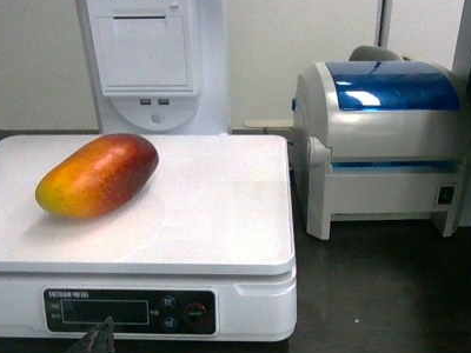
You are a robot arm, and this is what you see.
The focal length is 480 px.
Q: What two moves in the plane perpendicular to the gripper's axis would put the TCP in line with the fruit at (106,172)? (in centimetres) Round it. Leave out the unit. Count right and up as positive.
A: -14, -8
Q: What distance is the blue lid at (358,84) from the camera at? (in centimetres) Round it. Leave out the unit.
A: 50
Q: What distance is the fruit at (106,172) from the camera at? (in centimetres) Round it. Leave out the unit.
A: 39
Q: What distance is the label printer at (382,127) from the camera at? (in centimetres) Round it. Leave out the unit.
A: 48
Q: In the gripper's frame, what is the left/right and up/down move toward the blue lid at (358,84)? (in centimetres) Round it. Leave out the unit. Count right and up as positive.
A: 9, -5
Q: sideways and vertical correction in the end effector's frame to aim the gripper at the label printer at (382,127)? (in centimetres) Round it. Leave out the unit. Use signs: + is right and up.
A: 11, -8
